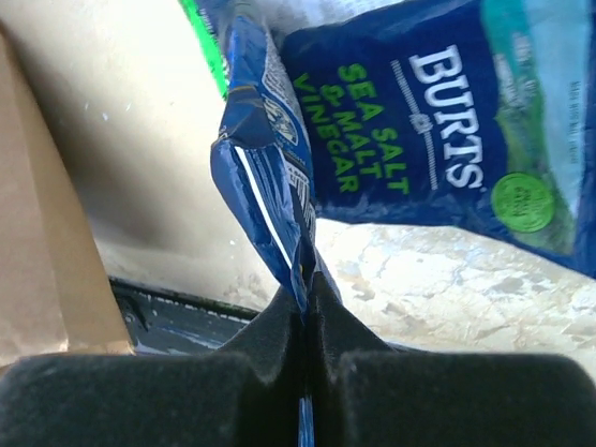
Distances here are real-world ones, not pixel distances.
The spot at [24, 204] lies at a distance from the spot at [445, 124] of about 30.5cm.
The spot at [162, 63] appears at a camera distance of 32.2cm.
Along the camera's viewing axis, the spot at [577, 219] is 18.2cm out.
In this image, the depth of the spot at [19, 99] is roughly 36.3cm.
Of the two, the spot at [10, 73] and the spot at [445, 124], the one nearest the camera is the spot at [445, 124].
